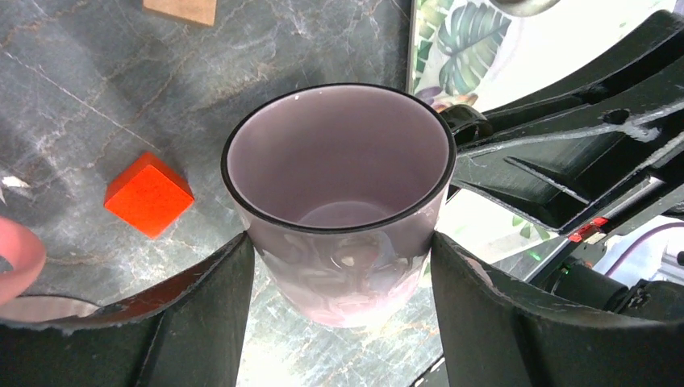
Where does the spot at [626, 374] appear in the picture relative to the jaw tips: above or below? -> Below.
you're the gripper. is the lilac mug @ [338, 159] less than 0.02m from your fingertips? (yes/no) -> No.
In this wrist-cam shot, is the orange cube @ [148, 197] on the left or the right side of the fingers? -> Left.
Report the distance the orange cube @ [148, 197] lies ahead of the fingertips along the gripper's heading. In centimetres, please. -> 1.2cm.
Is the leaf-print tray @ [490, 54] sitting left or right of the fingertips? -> Right.
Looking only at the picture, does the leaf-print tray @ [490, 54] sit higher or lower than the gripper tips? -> Higher.
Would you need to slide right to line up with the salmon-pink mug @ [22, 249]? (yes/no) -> No.
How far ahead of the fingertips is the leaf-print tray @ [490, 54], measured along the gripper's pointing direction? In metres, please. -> 0.147m.
